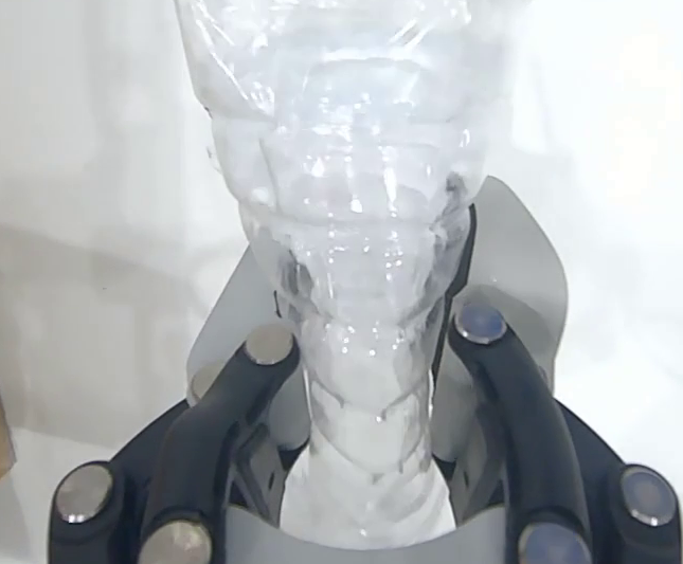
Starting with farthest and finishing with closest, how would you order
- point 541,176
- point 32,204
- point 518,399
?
point 32,204 → point 541,176 → point 518,399

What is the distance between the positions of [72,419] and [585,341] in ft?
0.829

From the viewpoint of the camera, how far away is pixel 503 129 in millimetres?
174

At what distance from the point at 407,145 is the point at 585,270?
0.141m

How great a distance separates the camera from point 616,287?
192 millimetres

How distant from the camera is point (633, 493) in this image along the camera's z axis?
0.068 meters

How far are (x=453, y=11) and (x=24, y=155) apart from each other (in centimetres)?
21.5

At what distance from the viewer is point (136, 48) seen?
0.631 ft

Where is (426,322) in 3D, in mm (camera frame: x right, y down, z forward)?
(16, 8, 95)

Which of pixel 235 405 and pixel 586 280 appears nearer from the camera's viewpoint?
pixel 235 405

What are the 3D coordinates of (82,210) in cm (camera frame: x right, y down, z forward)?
(-11.2, -3.0, 23.2)

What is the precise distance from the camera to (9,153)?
0.228 m

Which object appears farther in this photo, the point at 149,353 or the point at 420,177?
the point at 149,353

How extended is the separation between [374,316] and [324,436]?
0.094 ft

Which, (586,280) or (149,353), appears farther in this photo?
(149,353)

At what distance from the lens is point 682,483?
0.740ft

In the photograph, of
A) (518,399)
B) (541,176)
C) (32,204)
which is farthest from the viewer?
(32,204)

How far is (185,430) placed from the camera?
7.8 centimetres

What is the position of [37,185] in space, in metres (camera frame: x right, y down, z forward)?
(-0.132, -0.041, 0.232)

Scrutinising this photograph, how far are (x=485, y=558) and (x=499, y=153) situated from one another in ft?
0.477

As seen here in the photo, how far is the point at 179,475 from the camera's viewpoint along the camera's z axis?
0.073 metres

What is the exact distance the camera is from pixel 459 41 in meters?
0.077

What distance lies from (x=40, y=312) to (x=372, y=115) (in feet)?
0.784
